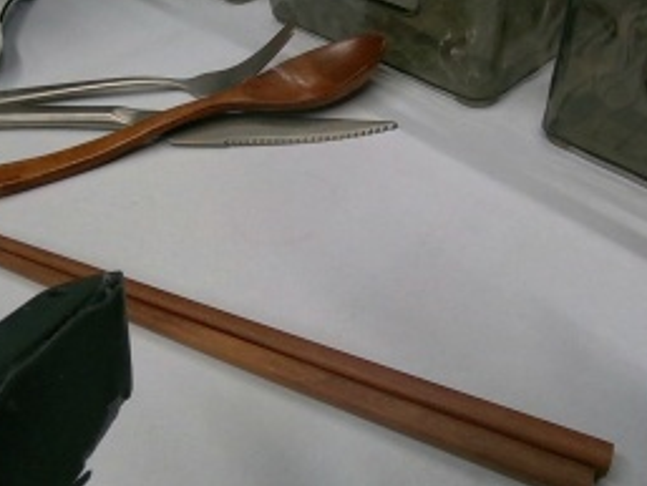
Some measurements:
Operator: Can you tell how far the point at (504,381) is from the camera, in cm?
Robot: 14.4 centimeters
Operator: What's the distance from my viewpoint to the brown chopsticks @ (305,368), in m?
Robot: 0.149 meters
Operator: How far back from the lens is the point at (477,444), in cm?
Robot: 12.9 centimeters
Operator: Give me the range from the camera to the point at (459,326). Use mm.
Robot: 158 millimeters
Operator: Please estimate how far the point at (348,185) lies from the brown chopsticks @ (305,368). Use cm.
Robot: 8.1 centimeters
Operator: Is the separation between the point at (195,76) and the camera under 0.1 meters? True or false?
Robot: False
